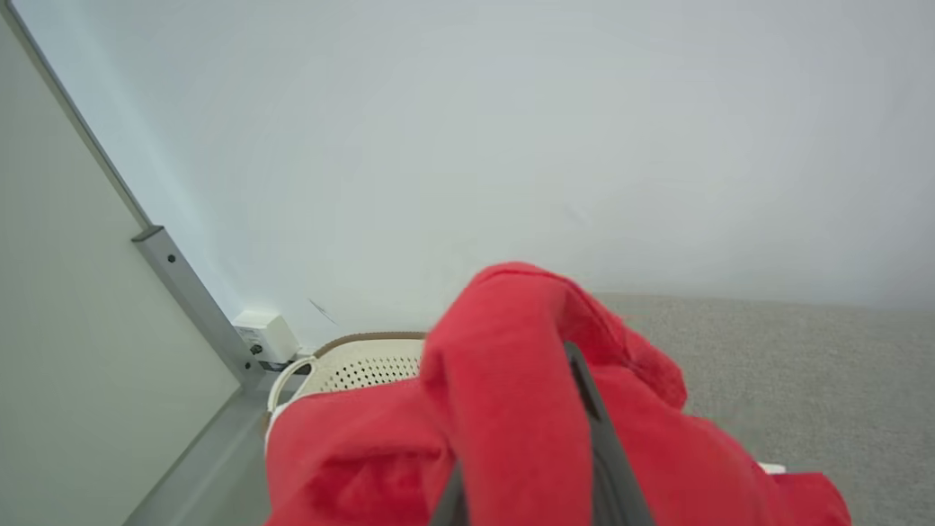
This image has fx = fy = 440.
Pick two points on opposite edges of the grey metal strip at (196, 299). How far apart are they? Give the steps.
Physical size ~ 29.2 cm
Edge pixels: (146, 231), (257, 381)
Size in the image = sqrt((257 - 146)**2 + (381 - 231)**2) = 187 px
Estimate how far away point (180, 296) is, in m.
0.633
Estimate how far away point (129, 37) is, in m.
0.515
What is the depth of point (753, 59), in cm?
36.2
